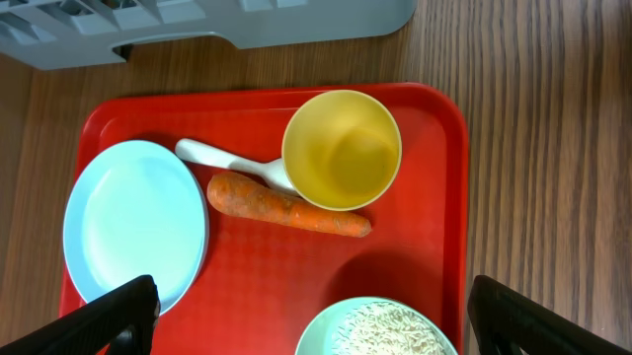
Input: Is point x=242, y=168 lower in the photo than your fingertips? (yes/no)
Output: No
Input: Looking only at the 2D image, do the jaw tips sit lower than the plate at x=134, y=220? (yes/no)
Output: Yes
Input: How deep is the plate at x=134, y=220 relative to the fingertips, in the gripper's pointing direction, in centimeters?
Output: Approximately 21.7 cm
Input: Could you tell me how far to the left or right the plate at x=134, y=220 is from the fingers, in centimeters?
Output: 19.5 cm to the left
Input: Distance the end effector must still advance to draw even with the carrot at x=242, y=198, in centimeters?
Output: Approximately 16.4 cm
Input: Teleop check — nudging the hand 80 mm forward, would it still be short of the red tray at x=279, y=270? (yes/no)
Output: Yes
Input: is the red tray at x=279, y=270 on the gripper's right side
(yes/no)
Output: No
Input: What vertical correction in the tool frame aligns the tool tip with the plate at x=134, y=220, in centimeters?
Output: 11.9 cm down
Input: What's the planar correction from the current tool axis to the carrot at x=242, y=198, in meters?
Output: 0.062 m to the left / 0.062 m down
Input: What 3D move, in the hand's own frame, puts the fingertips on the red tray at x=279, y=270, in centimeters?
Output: 3.3 cm to the left / 13.3 cm down / 15.6 cm forward
